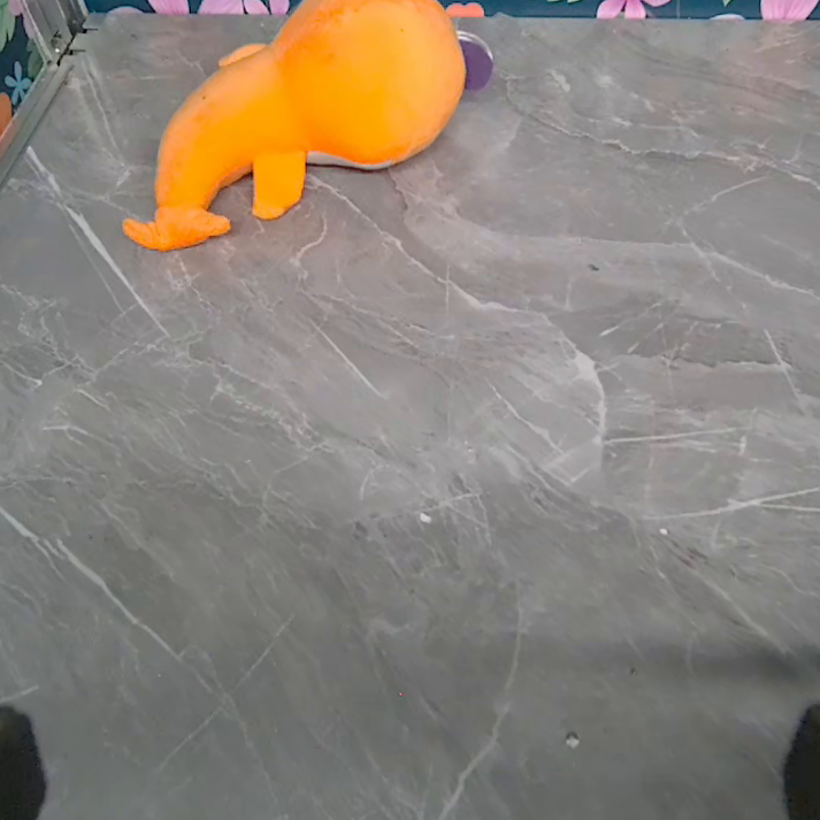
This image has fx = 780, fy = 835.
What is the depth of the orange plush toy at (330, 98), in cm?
44.5
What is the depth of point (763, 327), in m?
0.41
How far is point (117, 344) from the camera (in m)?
0.42
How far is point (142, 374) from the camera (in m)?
0.41
